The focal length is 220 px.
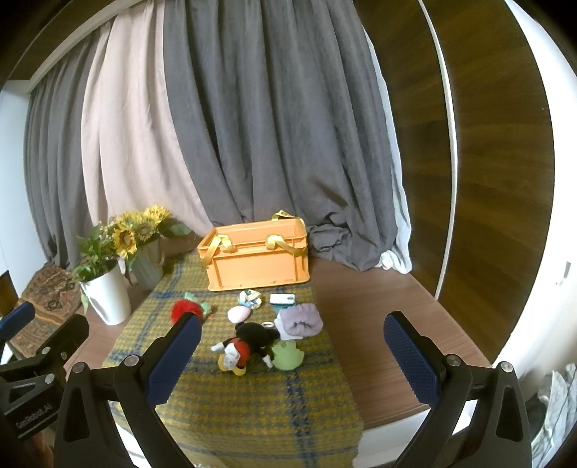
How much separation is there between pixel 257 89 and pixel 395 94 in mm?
411

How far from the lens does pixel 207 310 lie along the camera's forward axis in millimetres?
486

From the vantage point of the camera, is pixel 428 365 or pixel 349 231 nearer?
pixel 428 365

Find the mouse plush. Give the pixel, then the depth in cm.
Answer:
(249, 346), 34.1 cm

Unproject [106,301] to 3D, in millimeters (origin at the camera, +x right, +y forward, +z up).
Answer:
(-489, 420, -143)

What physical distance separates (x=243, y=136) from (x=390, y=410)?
2.617 feet

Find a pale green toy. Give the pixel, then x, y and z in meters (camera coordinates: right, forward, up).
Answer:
(287, 356), at (-0.008, 0.343, -0.184)

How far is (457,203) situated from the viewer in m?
0.367

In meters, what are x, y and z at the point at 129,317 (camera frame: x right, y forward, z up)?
(-0.467, 0.491, -0.201)

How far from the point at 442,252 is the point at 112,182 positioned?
3.501ft

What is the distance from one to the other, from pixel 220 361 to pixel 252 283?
0.924 feet

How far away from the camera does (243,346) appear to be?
12.85 inches

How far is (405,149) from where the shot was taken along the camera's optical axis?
0.524 meters

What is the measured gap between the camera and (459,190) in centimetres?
35.2

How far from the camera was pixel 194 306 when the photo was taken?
45.8cm

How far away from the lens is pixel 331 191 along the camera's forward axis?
0.662 meters

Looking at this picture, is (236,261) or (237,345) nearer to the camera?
(237,345)

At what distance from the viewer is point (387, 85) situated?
50.0cm

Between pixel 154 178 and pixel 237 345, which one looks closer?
pixel 237 345
